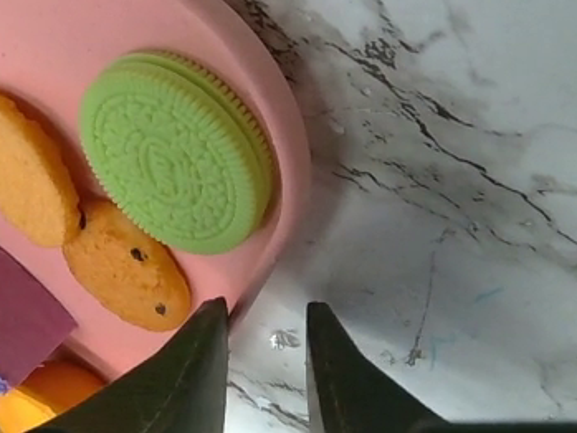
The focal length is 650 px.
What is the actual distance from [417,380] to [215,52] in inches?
3.48

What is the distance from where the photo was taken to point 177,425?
8.1 cm

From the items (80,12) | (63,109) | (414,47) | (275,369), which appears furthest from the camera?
(275,369)

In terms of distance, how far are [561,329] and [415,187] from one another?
1.53 inches

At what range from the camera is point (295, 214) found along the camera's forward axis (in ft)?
0.409

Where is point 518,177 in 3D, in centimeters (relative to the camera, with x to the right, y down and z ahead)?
(3.8, -0.6, 10.5)

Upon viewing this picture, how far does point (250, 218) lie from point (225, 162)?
0.041 ft

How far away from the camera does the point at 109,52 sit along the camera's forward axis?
0.415 ft

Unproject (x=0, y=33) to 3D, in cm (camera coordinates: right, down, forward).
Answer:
(-6.2, -4.0, 14.2)

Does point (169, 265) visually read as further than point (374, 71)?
Yes

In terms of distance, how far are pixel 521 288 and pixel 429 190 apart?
25mm

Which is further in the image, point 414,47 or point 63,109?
point 63,109

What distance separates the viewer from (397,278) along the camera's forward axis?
0.436 ft

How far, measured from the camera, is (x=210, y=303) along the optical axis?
0.144 metres

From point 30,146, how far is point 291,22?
0.246 ft

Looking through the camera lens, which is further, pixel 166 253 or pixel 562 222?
pixel 166 253

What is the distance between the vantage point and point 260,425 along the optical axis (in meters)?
0.203

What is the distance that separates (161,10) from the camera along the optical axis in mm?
111

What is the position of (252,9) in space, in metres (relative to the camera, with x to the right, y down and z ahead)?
(-0.006, -0.035, 0.111)

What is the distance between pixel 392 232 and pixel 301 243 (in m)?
0.023

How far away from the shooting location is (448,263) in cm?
12.4

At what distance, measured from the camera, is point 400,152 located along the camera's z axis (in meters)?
0.114

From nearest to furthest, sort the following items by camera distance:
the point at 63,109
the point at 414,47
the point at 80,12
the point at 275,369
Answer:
1. the point at 414,47
2. the point at 80,12
3. the point at 63,109
4. the point at 275,369
